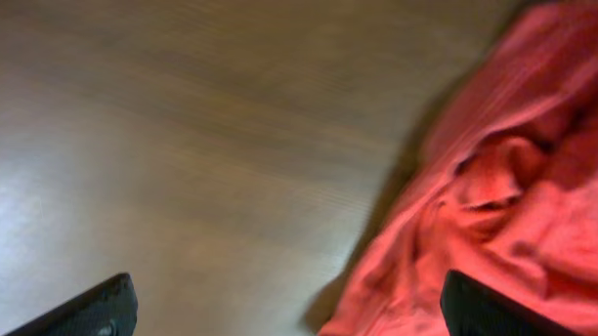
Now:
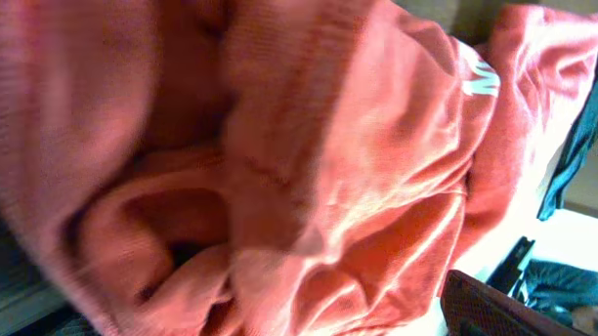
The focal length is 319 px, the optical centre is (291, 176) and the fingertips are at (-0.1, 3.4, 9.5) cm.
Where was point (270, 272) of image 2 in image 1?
[530, 213]
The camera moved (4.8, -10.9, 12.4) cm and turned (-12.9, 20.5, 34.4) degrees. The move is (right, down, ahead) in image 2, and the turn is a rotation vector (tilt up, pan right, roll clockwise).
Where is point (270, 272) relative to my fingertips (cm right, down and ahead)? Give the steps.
Match in image 1: (530, 213)
Lens distortion: small
With the camera's turn undone = (530, 213) rotated by (12.9, -20.5, -34.4) degrees = (358, 51)
Shift in y = 51 - 272 = -221 px
Pixels from centre = 51 - 176 = -125 px
Depth = (focal length * move down - pixels from centre * move ahead) / shift = (319 * (-10.9) - (-125) * 12.4) / (-221) = (-3477.1 - (-1550)) / (-221) = -1927.1 / (-221) = 8.7 cm
Right of the camera = (x - centre x) * depth / focal length = (270 - 291) * 8.7 / 319 = -0.6 cm
Down from the camera = (y - centre y) * depth / focal length = (272 - 176) * 8.7 / 319 = 2.6 cm
Offset = (right, down, depth) - fingertips = (-0.6, 2.6, 8.7) - (-0.1, 3.4, 9.5) = (-0.5, -0.8, -0.8) cm
Between the fingers? yes
